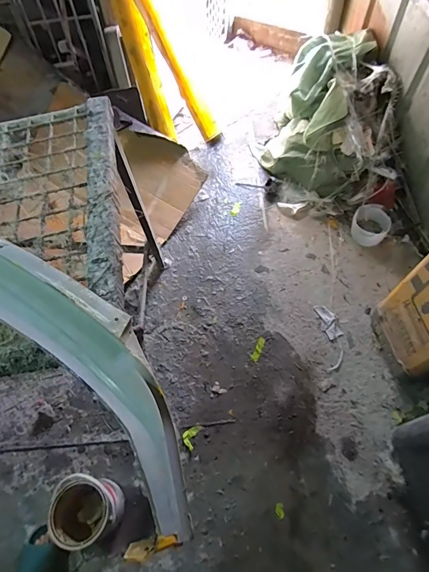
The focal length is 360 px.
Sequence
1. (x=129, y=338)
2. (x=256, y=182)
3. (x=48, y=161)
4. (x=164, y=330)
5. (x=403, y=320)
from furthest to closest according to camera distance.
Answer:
(x=256, y=182) > (x=164, y=330) > (x=403, y=320) > (x=48, y=161) > (x=129, y=338)

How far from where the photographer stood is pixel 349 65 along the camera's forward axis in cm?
157.7

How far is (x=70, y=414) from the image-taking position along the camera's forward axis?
126.9 centimetres

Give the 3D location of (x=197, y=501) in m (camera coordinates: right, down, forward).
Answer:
(-0.054, 0.689, 1.151)

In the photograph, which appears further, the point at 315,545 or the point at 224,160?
the point at 224,160

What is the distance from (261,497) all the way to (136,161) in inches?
57.15

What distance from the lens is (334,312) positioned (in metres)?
1.434

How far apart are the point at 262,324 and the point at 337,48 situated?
1.272 metres

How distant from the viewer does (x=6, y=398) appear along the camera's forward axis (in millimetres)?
1297

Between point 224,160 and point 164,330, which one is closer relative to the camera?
point 164,330

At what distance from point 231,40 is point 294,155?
1.188 meters

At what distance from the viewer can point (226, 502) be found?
115.0 centimetres

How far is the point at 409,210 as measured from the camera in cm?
161.0

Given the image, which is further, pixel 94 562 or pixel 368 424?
pixel 368 424

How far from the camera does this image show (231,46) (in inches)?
88.48

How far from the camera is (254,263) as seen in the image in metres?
1.562

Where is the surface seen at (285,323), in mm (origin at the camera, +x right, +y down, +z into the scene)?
(283, 149, 1431)

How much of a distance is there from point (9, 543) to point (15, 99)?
1711mm

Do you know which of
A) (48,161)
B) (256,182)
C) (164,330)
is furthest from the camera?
(256,182)

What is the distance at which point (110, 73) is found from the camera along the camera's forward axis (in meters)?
1.661

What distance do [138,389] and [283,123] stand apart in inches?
70.60

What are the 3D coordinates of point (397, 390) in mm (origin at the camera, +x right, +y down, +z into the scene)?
(660, 375, 1297)

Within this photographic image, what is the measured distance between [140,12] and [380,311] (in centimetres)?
158.3
